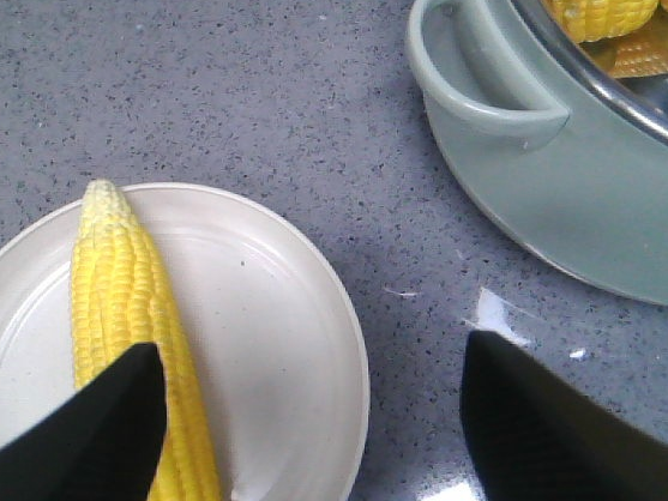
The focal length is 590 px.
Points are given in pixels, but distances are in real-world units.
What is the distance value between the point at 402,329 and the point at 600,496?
22.8 cm

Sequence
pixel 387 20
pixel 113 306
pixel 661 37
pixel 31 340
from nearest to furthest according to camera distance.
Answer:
pixel 113 306
pixel 31 340
pixel 661 37
pixel 387 20

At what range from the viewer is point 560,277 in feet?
1.02

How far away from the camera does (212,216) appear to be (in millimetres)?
294

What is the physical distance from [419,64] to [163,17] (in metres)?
0.21

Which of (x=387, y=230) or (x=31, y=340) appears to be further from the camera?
(x=387, y=230)

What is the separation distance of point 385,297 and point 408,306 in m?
0.01

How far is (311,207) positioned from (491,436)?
222 millimetres

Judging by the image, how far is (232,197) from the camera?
0.952ft

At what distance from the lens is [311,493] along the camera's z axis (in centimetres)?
26.1

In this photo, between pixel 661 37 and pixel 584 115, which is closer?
pixel 584 115

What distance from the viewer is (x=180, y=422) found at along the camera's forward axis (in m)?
0.24

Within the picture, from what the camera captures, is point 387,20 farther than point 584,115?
Yes

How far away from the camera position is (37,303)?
28.3 centimetres

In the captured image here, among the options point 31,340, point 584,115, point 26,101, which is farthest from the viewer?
point 26,101

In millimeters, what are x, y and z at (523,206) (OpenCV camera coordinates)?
(82, -19, 261)

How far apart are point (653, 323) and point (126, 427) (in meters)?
0.28

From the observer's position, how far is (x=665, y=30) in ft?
1.01

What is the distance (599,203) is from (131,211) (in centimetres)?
20.2

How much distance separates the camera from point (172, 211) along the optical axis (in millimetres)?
294

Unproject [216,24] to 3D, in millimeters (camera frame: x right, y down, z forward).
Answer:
(-71, -138, 357)

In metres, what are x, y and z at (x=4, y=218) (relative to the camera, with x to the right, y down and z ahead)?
(-0.174, -0.017, 0.311)

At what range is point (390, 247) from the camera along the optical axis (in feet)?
1.03
